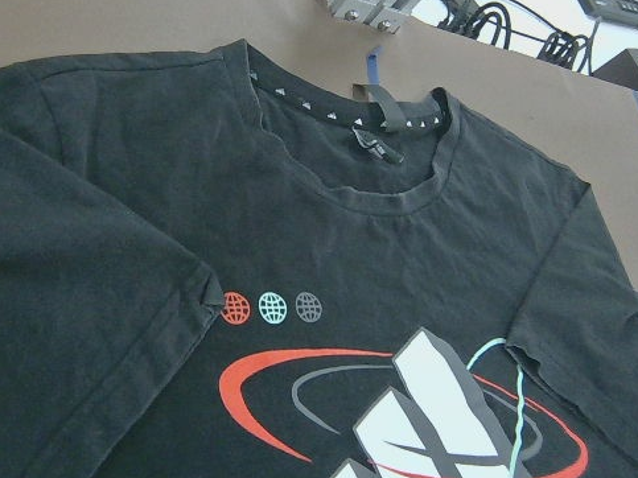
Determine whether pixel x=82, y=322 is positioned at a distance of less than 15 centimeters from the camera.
No.

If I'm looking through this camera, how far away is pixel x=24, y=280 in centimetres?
26.2 centimeters from the camera.

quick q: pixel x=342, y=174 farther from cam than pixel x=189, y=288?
Yes.

